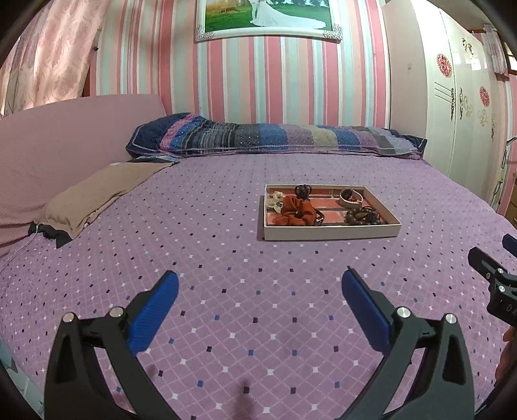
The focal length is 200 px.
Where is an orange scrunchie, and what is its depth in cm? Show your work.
Pixel: (293, 206)
Edge pixels: (281, 210), (315, 211)
Apparent size = sqrt((315 - 281)^2 + (211 - 210)^2) = 34 px
Actual size: about 8.0 cm
Depth = focal length * actual size / apparent size = 200 * 8.0 / 34 = 47.1 cm
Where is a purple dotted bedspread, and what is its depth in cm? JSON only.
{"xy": [261, 336], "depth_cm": 22.3}
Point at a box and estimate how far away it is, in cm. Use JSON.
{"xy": [325, 194], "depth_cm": 61.4}
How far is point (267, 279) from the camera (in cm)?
31.7
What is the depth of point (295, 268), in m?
0.338
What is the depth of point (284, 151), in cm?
116.2
